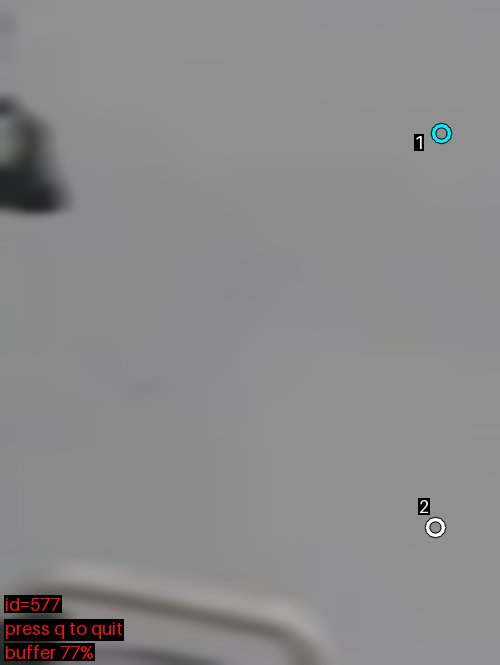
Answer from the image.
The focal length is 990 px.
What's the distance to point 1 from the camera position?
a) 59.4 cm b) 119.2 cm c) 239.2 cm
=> a)
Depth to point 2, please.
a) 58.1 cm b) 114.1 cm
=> a)
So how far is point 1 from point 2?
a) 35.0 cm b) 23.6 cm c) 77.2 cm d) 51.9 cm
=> b)
